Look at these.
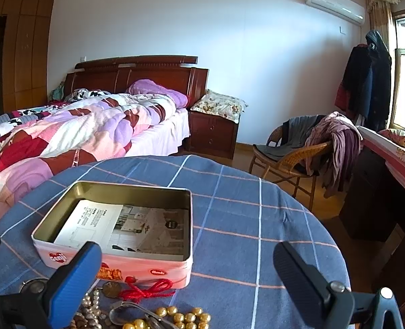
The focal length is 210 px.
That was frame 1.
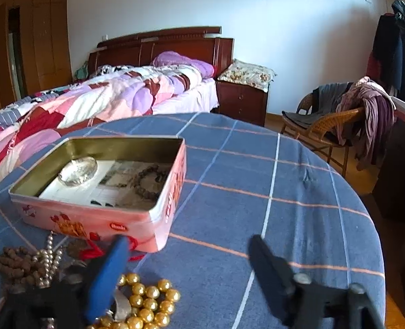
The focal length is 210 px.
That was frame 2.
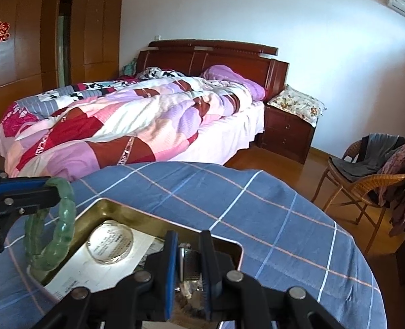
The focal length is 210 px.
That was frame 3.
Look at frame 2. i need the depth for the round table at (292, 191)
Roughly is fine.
approximately 24 cm
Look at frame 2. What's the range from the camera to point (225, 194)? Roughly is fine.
approximately 24 cm
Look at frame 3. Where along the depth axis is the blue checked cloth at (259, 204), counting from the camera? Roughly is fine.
approximately 34 cm
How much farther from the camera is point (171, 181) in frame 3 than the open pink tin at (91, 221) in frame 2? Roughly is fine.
21 cm
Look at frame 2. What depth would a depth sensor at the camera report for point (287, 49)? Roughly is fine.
approximately 187 cm
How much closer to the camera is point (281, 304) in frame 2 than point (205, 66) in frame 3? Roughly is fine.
213 cm
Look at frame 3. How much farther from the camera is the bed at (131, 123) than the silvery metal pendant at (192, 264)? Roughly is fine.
approximately 69 cm
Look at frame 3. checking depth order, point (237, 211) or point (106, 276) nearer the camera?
point (106, 276)
